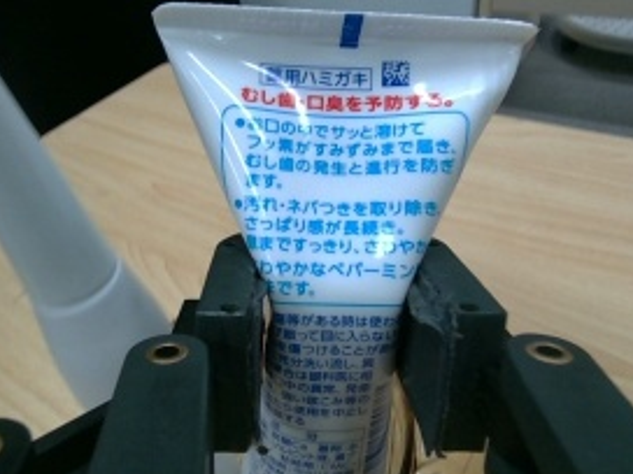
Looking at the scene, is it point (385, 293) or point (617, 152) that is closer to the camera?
point (385, 293)

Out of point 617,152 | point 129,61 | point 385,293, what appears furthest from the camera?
point 129,61

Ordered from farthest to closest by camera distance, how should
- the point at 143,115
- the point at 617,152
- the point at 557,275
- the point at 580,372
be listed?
1. the point at 143,115
2. the point at 617,152
3. the point at 557,275
4. the point at 580,372

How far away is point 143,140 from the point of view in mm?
420

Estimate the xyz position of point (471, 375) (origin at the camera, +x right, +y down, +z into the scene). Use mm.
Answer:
(22, 20, 75)

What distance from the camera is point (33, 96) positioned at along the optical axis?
1.185 m

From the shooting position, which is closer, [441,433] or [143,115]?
[441,433]

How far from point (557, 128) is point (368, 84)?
328 mm

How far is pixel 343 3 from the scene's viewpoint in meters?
1.375

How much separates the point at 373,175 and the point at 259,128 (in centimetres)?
2.1

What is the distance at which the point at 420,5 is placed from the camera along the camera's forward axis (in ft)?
4.234

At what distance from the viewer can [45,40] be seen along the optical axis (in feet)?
3.812

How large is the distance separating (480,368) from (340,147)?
40 mm

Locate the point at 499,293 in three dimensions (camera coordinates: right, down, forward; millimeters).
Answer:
(93, 29, 264)

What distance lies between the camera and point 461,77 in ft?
0.279

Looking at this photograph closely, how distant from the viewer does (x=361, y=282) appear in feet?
0.283

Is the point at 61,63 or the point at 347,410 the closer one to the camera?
the point at 347,410

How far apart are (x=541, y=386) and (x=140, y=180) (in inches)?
14.09

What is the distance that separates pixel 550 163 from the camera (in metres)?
0.338

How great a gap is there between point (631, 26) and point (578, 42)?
0.618 ft

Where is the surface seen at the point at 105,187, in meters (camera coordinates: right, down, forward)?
(-0.160, -0.038, 0.375)

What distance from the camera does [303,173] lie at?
0.085m

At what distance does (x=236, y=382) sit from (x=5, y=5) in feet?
4.304
